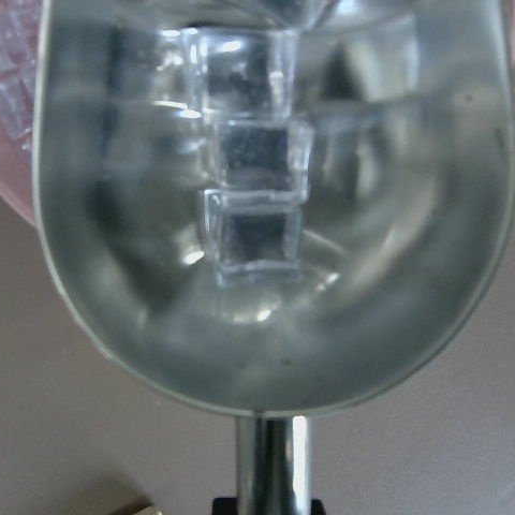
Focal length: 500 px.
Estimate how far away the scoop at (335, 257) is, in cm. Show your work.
Real size ≈ 10.1 cm
Edges: (46, 257), (499, 257)
Apparent size = 499 − 46 = 453 px
Depth = focal length × real size ÷ apparent size = 500 × 10.1 ÷ 453 = 11.1 cm
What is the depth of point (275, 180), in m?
0.112
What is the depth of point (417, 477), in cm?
27.2
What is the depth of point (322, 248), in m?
0.115
